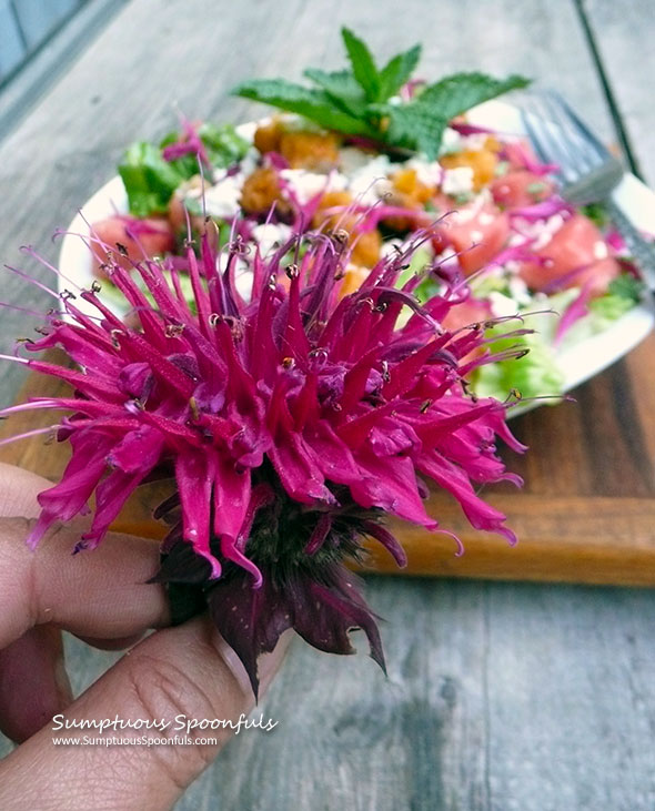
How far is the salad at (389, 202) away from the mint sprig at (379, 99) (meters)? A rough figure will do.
0.05 m

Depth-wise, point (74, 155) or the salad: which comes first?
the salad

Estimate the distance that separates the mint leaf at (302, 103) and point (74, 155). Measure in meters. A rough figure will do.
0.12 m

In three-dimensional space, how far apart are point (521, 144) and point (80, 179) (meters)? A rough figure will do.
0.17 m

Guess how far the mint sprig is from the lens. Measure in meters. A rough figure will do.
0.41 m

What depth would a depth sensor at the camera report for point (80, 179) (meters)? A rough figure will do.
0.46 m

